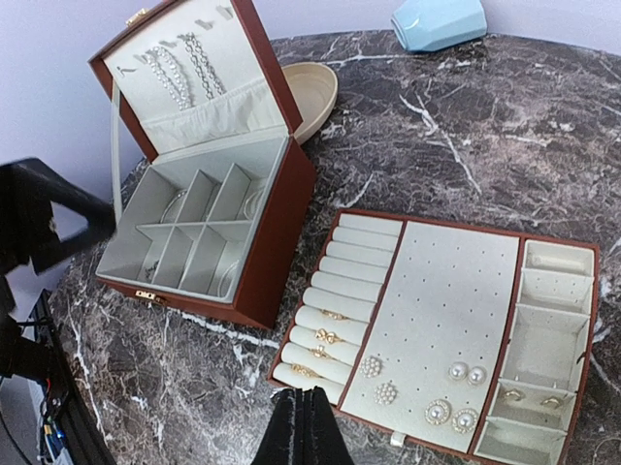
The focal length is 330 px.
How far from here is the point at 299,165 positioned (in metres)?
0.318

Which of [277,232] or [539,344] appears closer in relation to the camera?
[539,344]

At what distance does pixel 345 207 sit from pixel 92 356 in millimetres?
379

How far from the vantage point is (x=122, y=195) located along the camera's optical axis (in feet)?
1.814

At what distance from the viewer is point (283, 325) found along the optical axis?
0.903 feet

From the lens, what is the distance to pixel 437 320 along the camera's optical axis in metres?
0.201

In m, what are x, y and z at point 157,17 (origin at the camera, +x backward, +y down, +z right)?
(-0.265, -0.217, -0.145)

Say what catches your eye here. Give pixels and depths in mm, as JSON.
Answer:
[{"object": "cream dish", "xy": [312, 89], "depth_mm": 420}, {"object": "tray", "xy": [456, 281], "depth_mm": 207}, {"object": "reddish-brown case", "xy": [277, 222], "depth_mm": 286}]

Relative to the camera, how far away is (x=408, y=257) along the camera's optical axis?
233mm

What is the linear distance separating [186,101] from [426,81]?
0.282 meters

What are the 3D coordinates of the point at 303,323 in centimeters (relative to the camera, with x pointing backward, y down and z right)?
(-24.3, 6.7, 0.1)

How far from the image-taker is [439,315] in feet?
0.662

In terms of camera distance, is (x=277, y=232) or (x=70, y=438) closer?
(x=277, y=232)

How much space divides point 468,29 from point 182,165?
15.72 inches

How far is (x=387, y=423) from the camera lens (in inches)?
7.03

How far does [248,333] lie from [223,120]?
21.8 cm

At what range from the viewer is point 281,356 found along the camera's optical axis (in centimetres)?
23.7

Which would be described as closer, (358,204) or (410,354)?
(410,354)
